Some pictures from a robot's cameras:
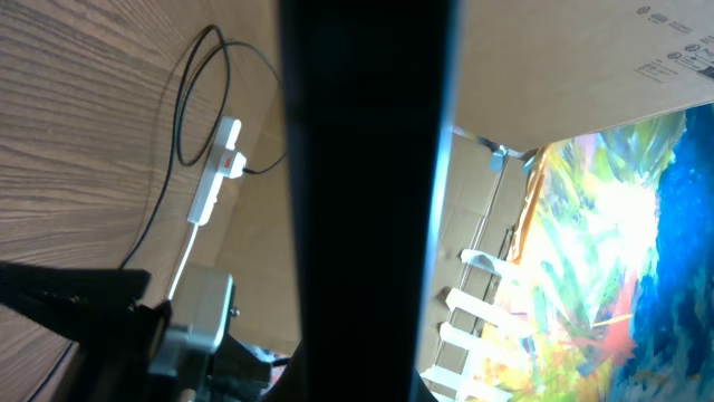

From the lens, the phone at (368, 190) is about 47 millimetres away.
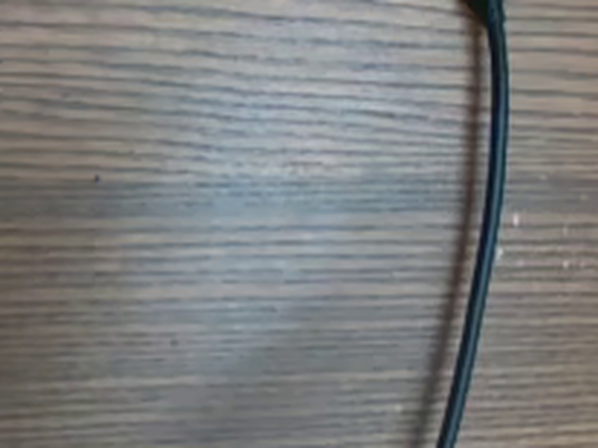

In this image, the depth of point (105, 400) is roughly 247 millimetres.
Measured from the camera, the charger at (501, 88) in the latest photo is 251 millimetres away.
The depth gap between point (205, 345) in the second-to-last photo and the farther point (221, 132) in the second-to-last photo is 483 millimetres.
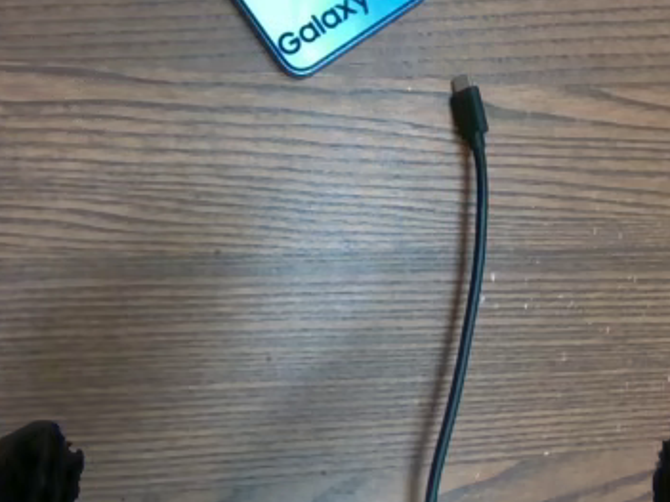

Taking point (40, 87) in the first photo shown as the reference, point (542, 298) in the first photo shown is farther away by 979 millimetres.
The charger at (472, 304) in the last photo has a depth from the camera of 256 millimetres.
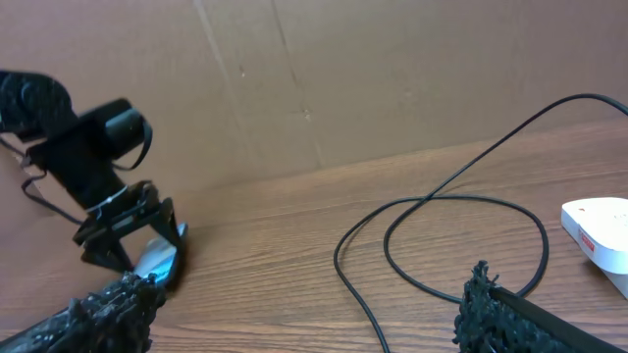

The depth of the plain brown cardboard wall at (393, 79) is 561 millimetres.
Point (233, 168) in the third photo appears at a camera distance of 250 millimetres.
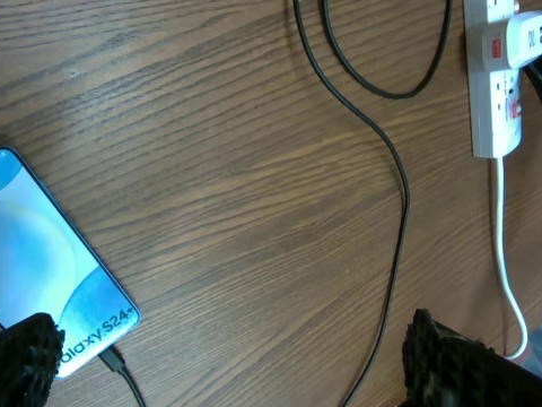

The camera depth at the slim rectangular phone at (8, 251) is 220 millimetres.
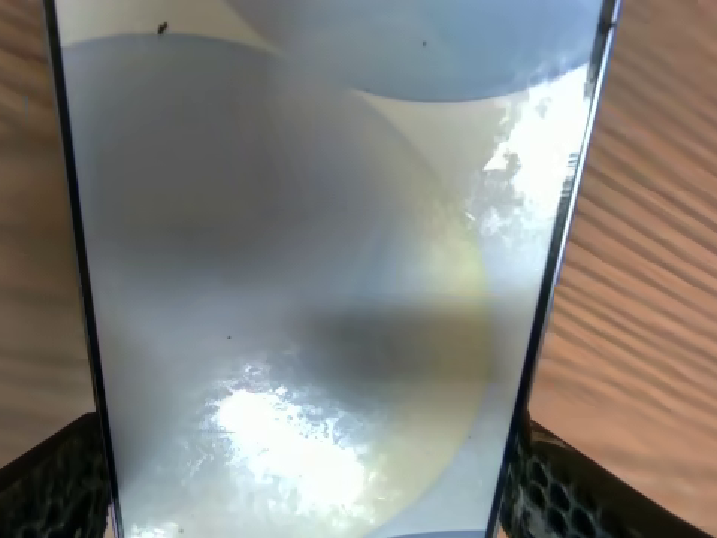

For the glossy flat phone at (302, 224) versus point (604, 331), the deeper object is point (604, 331).
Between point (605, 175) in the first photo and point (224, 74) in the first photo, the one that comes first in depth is point (224, 74) in the first photo.
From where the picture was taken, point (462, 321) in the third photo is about 258 millimetres away.
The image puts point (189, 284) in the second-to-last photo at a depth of 301 millimetres.
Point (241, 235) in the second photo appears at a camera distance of 252 millimetres.
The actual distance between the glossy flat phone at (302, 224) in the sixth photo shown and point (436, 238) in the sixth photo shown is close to 20 millimetres.
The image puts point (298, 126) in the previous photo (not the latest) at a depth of 328 millimetres.
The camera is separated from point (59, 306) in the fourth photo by 484 millimetres.
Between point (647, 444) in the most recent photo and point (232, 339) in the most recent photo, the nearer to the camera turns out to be point (232, 339) in the most recent photo.
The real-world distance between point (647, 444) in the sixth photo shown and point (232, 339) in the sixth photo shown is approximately 129 millimetres.
